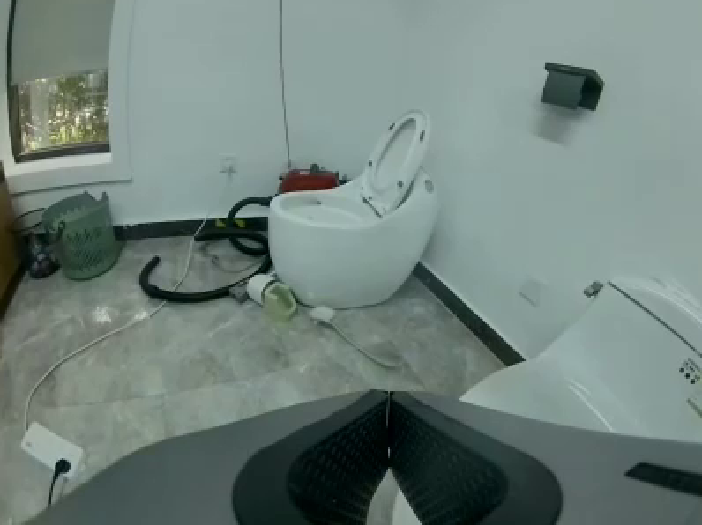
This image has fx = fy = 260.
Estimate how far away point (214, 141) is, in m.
1.17
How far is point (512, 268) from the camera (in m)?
1.01
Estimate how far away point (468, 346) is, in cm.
110.4
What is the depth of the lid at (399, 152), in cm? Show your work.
Real span ≈ 42.9 cm
Edge pixels: (372, 208), (420, 111)
Apparent span = √((420 − 372)² + (208 − 111)²) = 108 px
Distance = focal length × real span / apparent span = 260 × 42.9 / 108 = 103.3 cm
